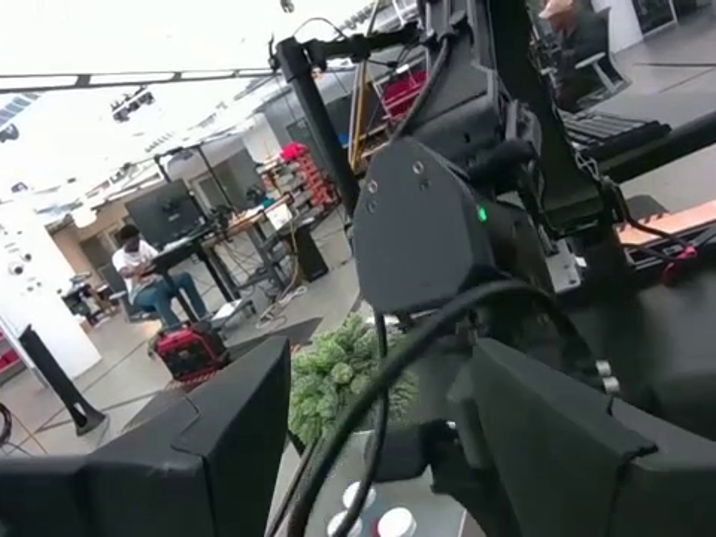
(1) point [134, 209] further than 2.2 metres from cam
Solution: Yes.
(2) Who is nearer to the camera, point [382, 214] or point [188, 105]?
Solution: I'd say point [382, 214].
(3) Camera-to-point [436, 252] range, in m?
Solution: Roughly 0.20 metres from the viewpoint.
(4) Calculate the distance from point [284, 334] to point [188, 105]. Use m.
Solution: About 2.71 metres apart.
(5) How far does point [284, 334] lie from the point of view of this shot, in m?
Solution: It's about 3.58 metres away.
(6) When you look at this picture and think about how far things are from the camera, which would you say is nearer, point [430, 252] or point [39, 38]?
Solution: Should be point [430, 252].
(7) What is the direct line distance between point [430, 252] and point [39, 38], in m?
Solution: Estimated: 4.96 metres.
